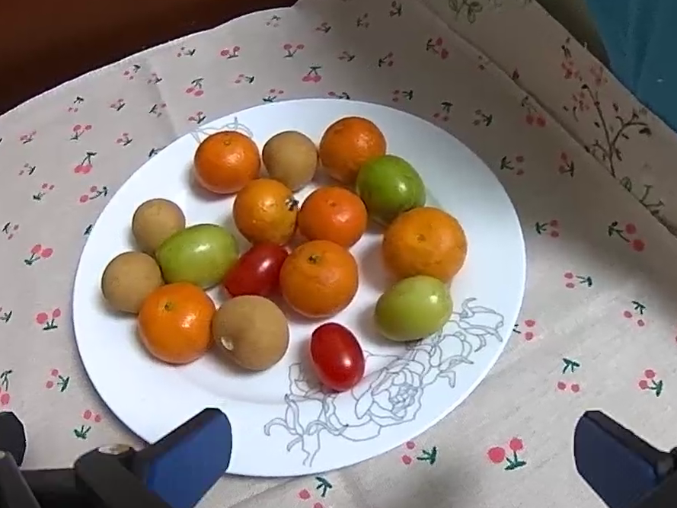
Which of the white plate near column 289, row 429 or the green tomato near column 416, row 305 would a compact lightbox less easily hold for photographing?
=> The white plate
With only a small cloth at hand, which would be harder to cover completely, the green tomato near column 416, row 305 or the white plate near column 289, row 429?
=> The white plate
